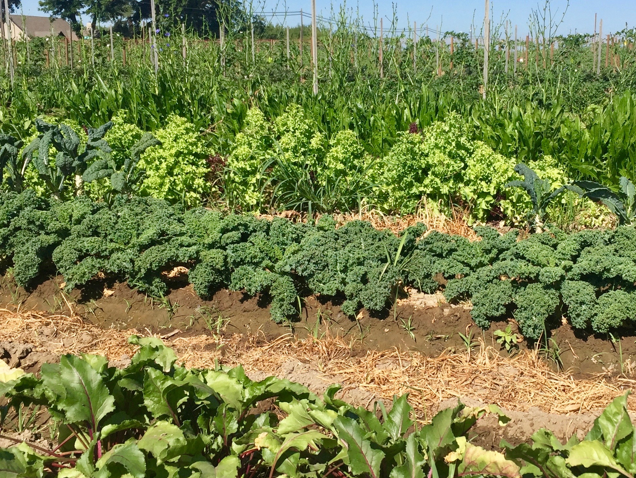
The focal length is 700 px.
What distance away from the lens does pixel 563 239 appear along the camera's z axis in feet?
11.6

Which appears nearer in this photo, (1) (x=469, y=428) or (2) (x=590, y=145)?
(1) (x=469, y=428)

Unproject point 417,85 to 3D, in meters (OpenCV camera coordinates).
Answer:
(1.83, -2.81, 12.70)

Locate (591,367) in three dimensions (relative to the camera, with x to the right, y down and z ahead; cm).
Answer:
(133, 62, 330)

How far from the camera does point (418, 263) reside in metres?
3.81

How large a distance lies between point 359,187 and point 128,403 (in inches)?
136

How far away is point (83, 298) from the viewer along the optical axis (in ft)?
14.9

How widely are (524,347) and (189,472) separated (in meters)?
1.90

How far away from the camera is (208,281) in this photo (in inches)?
160

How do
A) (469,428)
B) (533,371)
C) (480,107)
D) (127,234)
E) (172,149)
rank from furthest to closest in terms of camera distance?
(480,107) → (172,149) → (127,234) → (533,371) → (469,428)

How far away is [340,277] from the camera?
149 inches

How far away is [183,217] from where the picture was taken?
4.39 m

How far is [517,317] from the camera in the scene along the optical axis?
341 centimetres

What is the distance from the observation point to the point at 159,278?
424 centimetres

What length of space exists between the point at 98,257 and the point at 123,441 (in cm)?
180

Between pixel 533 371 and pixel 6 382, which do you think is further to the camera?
pixel 533 371

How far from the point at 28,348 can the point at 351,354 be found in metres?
1.74

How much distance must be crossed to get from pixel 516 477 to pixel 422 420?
0.75m

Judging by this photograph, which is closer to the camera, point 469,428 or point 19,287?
point 469,428

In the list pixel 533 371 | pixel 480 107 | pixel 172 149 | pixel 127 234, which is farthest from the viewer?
pixel 480 107

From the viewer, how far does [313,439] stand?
2.32 meters

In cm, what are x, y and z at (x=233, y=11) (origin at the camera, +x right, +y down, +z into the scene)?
(-154, -420, 1321)

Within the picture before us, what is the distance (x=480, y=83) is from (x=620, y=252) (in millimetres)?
11278
